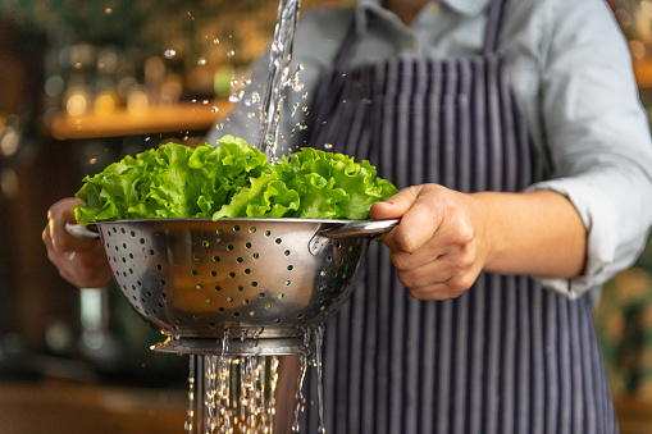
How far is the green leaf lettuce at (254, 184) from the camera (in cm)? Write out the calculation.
Edges: (75, 194), (396, 190)
Actual size ≈ 28.8 cm
Apparent size = √((396 − 75)² + (194 − 190)²) = 321 px
Focal length ≈ 740 px
Depth = focal length × actual size / apparent size = 740 × 28.8 / 321 = 66.4 cm
